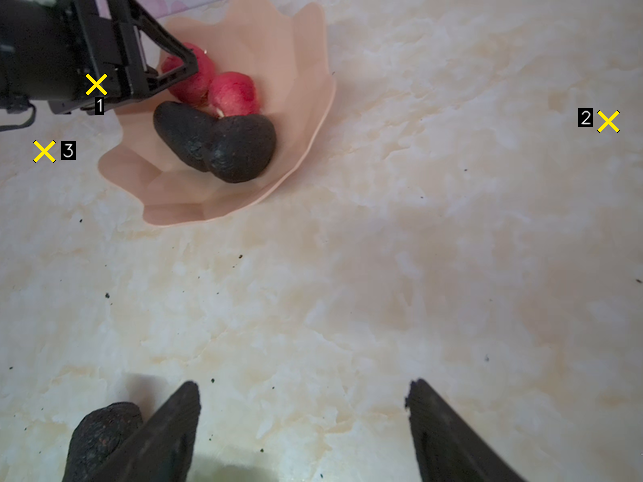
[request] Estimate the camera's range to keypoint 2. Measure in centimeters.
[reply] The camera is 23.8 cm from keypoint 2.
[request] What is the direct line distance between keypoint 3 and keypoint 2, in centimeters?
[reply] Somewhere around 67.4 cm.
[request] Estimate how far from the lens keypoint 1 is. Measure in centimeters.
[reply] Around 17.9 cm.
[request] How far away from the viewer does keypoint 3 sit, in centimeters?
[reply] That's 38.3 cm.
